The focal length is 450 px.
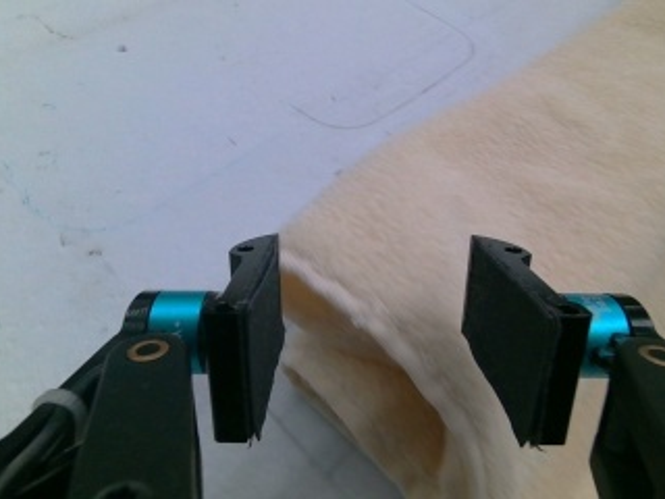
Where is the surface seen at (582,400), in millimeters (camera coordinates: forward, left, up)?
(164, -91, -55)

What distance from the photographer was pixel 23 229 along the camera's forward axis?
0.605 ft

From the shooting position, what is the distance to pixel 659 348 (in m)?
0.068

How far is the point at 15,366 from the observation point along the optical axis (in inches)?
6.03

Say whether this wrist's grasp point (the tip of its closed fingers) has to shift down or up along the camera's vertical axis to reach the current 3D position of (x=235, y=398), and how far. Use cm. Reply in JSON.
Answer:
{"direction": "down", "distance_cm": 1.7}

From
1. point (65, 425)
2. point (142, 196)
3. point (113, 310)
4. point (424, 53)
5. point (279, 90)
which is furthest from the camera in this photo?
point (424, 53)

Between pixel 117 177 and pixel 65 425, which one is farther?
pixel 117 177

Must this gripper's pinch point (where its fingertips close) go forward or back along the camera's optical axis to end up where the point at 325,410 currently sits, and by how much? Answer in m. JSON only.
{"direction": "forward", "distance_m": 0.040}

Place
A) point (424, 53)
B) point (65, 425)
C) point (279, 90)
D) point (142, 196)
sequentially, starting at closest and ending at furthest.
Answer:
point (65, 425) → point (142, 196) → point (279, 90) → point (424, 53)

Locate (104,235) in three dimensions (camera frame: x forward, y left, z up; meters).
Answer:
(0.186, 0.095, 0.006)

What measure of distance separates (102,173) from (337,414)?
15.1 cm

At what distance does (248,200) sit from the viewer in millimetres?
205

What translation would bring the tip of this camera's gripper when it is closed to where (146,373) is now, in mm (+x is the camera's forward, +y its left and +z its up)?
(-50, 35, -10)

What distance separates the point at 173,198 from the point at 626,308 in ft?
0.580

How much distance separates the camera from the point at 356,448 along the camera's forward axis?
0.481 feet

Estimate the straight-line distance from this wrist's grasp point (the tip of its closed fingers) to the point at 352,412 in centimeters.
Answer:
4.9

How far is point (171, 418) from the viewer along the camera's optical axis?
0.056 m

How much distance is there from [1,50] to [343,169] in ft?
0.672

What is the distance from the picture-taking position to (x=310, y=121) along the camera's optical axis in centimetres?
23.9

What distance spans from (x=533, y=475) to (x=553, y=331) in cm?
10.0

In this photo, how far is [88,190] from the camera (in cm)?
19.9

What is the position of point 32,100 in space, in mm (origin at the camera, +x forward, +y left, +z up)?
(228, 153, 76)

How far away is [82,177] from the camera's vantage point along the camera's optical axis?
203mm

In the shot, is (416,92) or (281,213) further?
(416,92)

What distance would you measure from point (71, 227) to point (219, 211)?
0.200 feet

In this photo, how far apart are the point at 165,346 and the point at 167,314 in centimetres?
1.0
